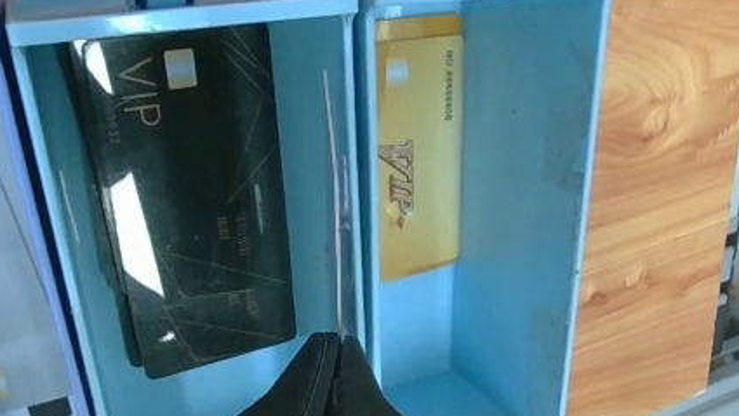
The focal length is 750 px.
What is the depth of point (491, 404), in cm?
29.6
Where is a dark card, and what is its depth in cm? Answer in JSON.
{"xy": [178, 114], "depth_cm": 22.2}
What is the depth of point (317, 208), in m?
0.225
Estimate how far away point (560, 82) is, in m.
0.223
